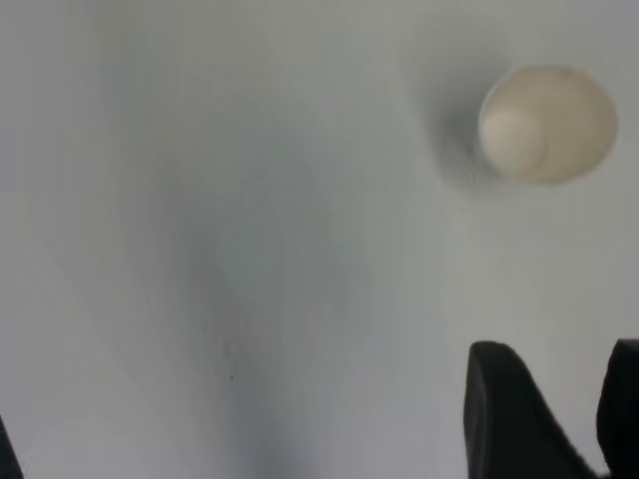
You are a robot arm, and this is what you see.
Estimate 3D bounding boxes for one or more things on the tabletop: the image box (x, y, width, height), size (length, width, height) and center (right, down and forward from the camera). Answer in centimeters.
white paper cup: [477, 66, 140, 118]; [9.2, 8.9, 5.3]; [17.9, -9.5, 49.1] cm

